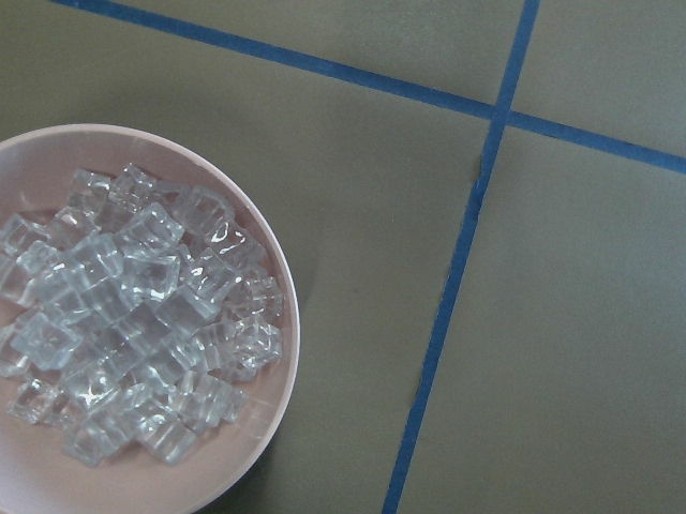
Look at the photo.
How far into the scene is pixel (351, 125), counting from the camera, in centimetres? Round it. That's 33 cm.
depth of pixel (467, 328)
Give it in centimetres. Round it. I'd estimate 34 cm.
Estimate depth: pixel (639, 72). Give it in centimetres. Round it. Pixel (639, 72) sits about 33 cm away.
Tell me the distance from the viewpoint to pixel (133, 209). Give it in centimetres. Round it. I'd say 29 cm.
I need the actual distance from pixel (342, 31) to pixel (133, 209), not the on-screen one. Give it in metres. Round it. About 0.18 m apart.
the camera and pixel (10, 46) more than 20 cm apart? Yep
